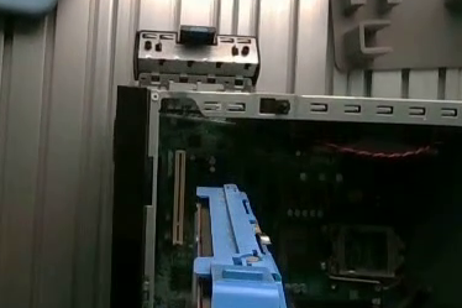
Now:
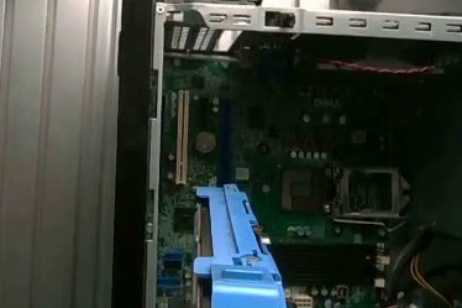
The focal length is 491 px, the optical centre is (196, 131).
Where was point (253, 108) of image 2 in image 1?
[250, 166]
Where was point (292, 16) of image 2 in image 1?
[286, 103]
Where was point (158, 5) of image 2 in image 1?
[153, 92]
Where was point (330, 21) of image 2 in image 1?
[325, 107]
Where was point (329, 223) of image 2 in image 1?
[325, 280]
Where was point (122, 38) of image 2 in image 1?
[117, 128]
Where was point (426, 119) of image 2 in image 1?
[422, 182]
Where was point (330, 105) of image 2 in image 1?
[326, 164]
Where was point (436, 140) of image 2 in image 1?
[432, 205]
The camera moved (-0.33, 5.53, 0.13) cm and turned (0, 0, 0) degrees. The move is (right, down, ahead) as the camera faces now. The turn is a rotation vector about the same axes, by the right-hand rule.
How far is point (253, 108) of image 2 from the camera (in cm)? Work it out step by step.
Same point in image 1: (250, 166)
Lens distortion: small
Corrected for the turn = (250, 166) rotated by (0, 0, 0) degrees = (250, 166)
Shift in y = 166 - 108 = 58 px
Pixels from centre = 166 - 131 = 35 px
Depth = (focal length · move down - pixels from centre · move ahead) / shift = (491 · 5.53 - 35 · 0.13) / 58 = (2715.23 - 4.55) / 58 = 2710.68 / 58 = 46.7 cm
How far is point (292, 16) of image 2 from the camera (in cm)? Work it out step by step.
Same point in image 1: (286, 103)
Lens distortion: small
Corrected for the turn = (286, 103) rotated by (0, 0, 0) degrees = (286, 103)
Shift in y = 103 - 16 = 87 px
Pixels from centre = 103 - 131 = -28 px
Depth = (focal length · move down - pixels from centre · move ahead) / shift = (491 · 5.53 - (-28) · 0.13) / 87 = (2715.23 - (-3.64)) / 87 = 2718.87 / 87 = 31.3 cm
